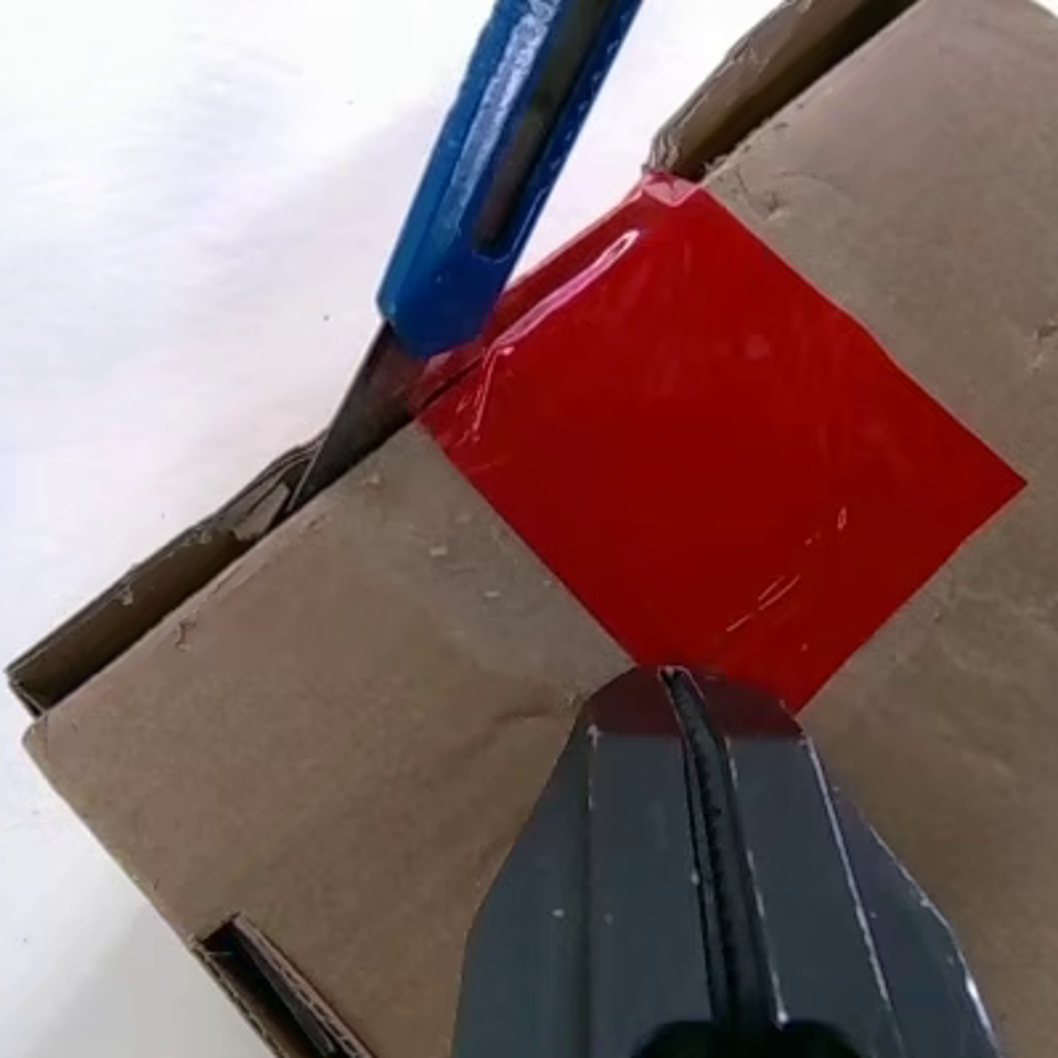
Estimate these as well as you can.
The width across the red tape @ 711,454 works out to 5.4 cm.
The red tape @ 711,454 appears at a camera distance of 11.1 cm.
